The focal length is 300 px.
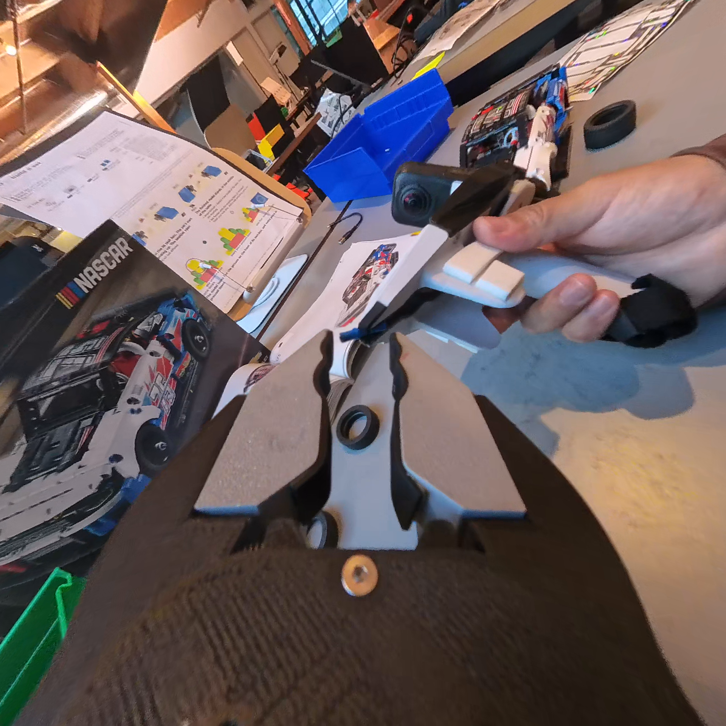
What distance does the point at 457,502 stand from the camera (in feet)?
0.212

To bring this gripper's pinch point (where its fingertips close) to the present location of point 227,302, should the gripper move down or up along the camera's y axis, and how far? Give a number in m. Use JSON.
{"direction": "up", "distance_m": 0.088}

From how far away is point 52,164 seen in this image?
0.526 m

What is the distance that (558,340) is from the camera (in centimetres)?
23.6

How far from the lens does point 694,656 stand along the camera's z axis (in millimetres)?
125

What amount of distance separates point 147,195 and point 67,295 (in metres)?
0.303

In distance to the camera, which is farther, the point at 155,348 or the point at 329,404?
the point at 155,348

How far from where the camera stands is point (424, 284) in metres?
0.152

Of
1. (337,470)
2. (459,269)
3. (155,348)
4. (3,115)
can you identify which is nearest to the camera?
(459,269)

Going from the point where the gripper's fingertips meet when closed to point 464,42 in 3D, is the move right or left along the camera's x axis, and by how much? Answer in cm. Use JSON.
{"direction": "right", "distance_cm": 20.5}

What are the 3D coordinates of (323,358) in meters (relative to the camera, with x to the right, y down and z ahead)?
(-0.014, -0.002, 0.111)

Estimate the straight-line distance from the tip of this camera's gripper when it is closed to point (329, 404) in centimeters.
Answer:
18.5

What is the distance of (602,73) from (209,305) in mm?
617

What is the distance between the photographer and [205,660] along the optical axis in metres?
0.041

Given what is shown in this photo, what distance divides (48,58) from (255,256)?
7.387m

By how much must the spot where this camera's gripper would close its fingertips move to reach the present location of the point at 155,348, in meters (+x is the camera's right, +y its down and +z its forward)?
(-0.263, -0.004, 0.235)

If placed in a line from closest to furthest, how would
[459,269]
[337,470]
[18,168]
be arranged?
[459,269]
[337,470]
[18,168]

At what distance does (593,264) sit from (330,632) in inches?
8.25

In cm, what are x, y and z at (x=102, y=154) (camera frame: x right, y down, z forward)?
(-47.0, -37.7, 55.0)

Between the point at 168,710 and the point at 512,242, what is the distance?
0.611 ft

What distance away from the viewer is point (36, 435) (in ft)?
1.042

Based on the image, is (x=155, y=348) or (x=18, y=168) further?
(x=18, y=168)

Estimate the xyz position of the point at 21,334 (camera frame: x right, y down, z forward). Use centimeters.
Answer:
(-34.0, -2.8, 30.3)

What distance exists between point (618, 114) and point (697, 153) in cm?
26.3

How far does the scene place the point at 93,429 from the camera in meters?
0.351

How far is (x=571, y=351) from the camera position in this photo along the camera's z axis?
22.5 cm

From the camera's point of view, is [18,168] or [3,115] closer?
[18,168]
